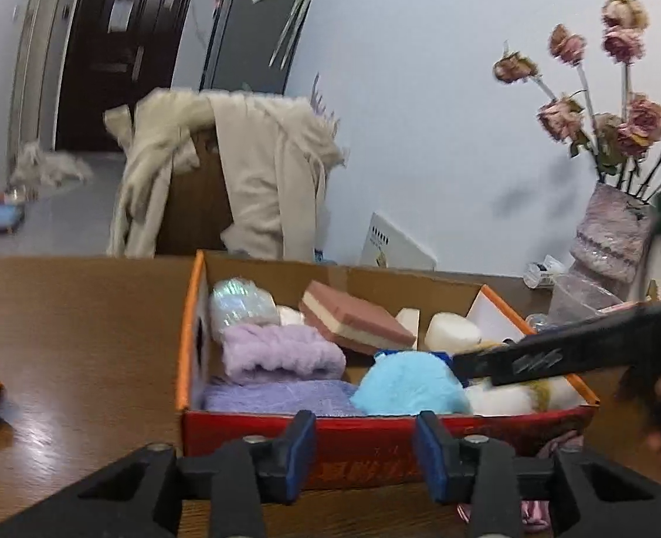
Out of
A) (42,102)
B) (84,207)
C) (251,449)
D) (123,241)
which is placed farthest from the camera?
(42,102)

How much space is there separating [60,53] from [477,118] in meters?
4.12

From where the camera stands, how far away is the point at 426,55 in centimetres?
134.4

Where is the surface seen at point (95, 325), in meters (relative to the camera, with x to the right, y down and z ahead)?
(-0.230, 0.049, 0.381)

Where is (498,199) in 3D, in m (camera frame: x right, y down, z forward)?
(0.417, -0.182, 1.037)

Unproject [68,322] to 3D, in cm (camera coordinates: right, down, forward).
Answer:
(-25.8, 4.6, 37.2)

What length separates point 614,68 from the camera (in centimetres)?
70.4

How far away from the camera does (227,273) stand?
1.385 ft

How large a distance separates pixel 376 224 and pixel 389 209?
79mm

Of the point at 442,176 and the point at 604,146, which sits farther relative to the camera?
the point at 442,176

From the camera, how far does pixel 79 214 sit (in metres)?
2.51

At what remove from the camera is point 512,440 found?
28.3 cm

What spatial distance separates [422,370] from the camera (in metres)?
0.32

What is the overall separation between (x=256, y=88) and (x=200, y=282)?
2.70 m

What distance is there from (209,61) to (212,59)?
3.0 cm

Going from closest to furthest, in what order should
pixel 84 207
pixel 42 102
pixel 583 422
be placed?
pixel 583 422, pixel 84 207, pixel 42 102

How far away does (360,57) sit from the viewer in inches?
71.09

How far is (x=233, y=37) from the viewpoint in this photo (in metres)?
2.52

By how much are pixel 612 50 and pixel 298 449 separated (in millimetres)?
653

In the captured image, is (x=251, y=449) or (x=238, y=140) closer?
(x=251, y=449)

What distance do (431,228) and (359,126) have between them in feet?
2.29

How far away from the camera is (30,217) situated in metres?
2.34

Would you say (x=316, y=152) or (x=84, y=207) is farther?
(x=84, y=207)
